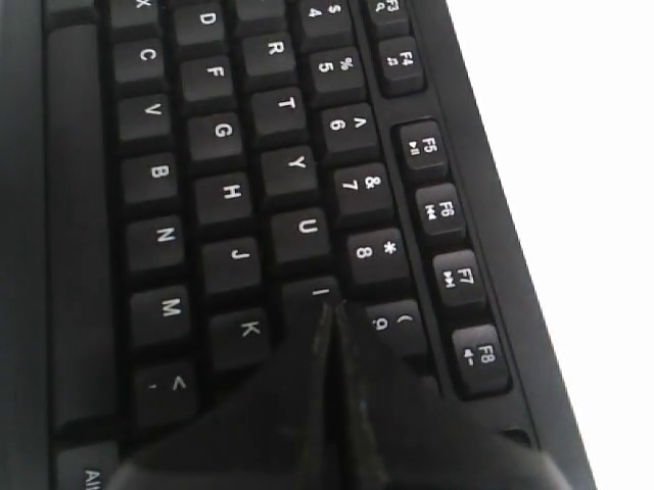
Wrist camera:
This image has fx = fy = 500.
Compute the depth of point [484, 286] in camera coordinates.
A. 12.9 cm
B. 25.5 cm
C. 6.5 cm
A.
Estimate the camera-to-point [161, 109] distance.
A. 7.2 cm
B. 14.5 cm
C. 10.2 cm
B.
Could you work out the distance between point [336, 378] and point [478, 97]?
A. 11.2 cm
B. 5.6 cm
A.
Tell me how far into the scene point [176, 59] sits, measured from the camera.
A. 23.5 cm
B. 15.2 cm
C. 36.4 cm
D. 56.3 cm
B.
